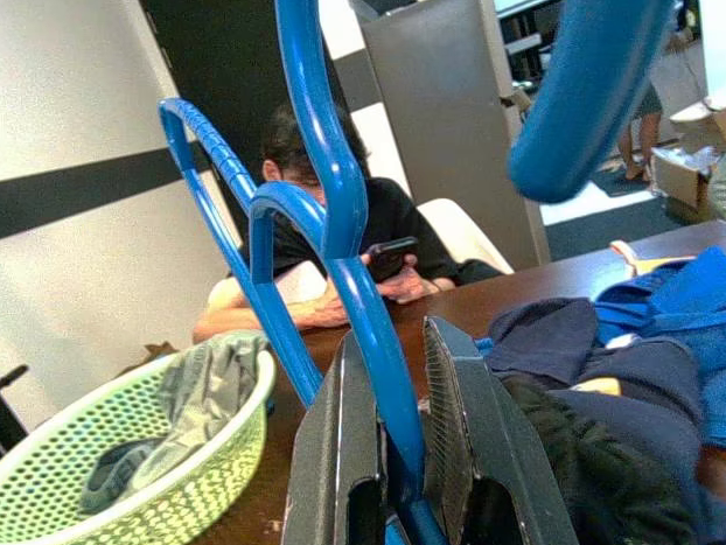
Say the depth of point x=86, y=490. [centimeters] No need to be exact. About 50 cm from the camera.
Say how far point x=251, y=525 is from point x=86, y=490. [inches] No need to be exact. About 8 in, straight-line.
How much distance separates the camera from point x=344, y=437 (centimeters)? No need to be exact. Looks like 7 cm.
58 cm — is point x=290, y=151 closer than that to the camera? No.
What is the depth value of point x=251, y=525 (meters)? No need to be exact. 0.42 m, roughly.
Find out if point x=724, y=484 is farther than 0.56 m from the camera No.
